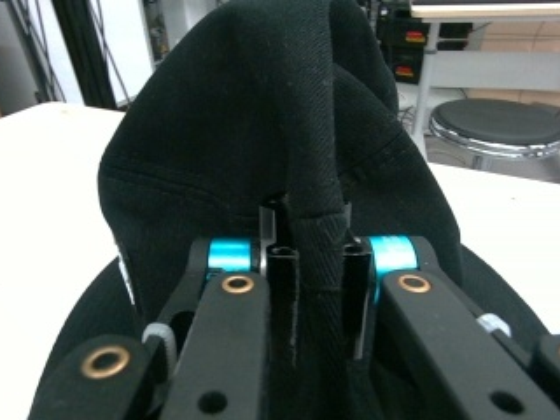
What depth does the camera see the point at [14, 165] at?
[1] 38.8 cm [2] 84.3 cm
[1]
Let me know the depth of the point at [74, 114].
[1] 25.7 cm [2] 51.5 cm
[2]
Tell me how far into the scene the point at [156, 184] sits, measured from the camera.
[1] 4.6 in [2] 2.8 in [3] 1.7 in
[1]
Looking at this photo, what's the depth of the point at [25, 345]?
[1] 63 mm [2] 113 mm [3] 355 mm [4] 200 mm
[4]
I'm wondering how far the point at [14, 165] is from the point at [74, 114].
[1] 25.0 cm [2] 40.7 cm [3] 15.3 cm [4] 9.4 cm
[3]
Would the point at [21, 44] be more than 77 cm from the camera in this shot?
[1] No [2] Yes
[2]
